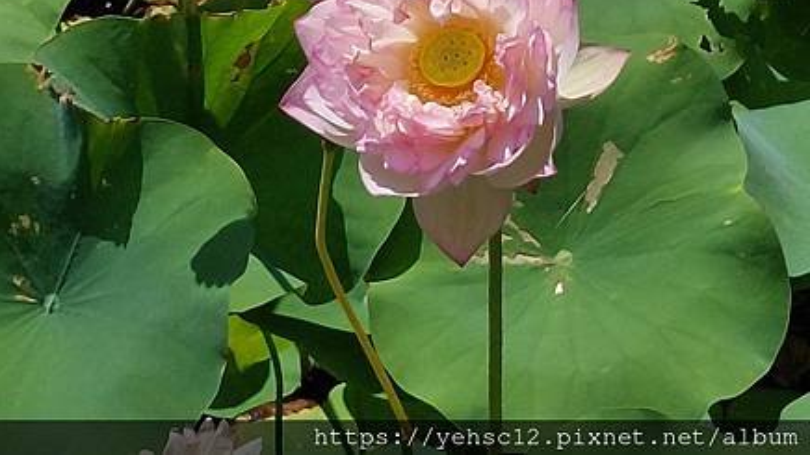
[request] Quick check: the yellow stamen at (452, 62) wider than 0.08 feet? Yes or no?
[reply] yes
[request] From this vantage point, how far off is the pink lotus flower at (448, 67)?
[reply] approx. 5.1 feet
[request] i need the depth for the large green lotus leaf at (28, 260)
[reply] approx. 5.8 feet
